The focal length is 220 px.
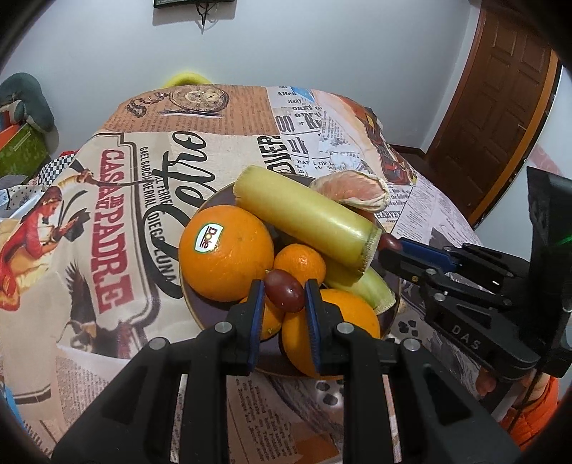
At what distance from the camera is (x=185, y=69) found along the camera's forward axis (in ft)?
2.63

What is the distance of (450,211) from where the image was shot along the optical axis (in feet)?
0.99

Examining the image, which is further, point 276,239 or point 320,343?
point 276,239

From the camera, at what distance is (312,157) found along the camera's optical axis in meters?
0.34

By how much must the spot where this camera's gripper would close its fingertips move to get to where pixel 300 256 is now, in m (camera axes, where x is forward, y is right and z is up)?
(0.008, 0.009, 0.018)

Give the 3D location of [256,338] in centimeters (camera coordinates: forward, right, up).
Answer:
(7.7, -1.2, -4.2)

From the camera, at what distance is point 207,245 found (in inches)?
4.64

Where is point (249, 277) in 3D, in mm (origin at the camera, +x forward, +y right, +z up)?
(127, -22, -28)

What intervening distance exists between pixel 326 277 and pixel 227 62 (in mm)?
1191

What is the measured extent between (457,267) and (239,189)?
18.0 cm

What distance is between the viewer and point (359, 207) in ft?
0.49

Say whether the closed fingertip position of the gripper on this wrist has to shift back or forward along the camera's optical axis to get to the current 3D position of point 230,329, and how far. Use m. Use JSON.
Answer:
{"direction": "back", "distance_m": 0.056}

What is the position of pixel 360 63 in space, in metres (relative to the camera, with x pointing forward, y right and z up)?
(1.036, 0.464, 1.054)

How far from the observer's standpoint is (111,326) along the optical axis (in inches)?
4.49

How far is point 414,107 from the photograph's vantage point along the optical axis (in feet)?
4.62

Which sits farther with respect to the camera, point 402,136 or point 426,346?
point 402,136

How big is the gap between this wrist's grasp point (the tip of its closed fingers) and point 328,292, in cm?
2.7

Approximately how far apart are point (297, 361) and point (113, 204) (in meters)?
0.24

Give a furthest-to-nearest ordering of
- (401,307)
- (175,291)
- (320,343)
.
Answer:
(401,307)
(175,291)
(320,343)

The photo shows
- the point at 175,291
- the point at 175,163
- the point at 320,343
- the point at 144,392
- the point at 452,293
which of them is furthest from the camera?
the point at 175,163

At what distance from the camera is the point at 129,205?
0.19m

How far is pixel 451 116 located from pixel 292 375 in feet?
7.21

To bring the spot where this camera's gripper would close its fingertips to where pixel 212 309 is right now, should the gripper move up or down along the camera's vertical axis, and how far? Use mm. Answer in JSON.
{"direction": "down", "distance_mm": 20}

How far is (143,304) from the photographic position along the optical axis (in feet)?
0.43

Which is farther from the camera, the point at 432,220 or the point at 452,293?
the point at 432,220

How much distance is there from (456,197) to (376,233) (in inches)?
79.33

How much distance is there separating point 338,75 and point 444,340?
141.6cm
